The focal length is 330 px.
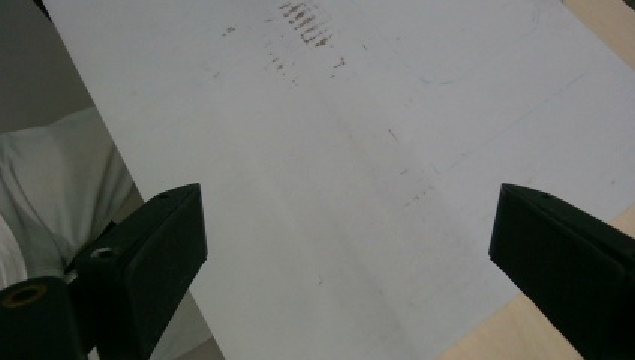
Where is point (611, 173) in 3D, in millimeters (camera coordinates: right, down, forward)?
(287, -6, 315)

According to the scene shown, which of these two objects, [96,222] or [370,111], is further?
[96,222]

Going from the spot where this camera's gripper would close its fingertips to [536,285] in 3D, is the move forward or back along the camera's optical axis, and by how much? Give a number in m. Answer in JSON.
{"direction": "back", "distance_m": 0.032}

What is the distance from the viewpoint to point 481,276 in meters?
0.286

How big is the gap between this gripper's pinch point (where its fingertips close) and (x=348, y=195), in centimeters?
19.7

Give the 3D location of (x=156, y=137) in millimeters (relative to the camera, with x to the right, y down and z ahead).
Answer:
(-161, -42, 325)

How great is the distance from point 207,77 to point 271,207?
15.9cm

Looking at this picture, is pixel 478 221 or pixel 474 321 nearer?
pixel 474 321

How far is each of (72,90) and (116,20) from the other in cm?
92.3

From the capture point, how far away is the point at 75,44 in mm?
357

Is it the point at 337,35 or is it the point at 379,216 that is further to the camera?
the point at 337,35

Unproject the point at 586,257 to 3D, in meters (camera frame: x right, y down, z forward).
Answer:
(0.055, 0.016, 0.066)

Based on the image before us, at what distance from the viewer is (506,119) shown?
0.332m

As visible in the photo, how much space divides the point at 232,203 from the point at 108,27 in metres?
0.255

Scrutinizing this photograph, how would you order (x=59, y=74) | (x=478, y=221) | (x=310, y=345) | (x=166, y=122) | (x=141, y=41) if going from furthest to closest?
(x=59, y=74) → (x=141, y=41) → (x=166, y=122) → (x=478, y=221) → (x=310, y=345)

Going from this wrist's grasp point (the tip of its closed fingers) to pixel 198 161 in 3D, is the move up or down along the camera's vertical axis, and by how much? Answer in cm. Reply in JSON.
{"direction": "up", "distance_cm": 2.4}

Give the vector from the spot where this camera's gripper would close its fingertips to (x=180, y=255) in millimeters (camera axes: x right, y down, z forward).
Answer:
(-42, 12, -32)

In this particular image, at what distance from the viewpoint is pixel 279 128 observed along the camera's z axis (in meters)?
0.328

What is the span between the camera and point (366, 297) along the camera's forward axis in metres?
0.281

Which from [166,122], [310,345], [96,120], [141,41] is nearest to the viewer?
[310,345]

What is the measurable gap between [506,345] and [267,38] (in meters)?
0.375

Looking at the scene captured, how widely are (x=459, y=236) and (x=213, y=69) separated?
0.299m

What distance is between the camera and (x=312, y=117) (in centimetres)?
33.2

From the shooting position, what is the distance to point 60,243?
0.456 meters

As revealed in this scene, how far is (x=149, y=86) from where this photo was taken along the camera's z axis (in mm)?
342

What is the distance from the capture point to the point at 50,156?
44.9cm
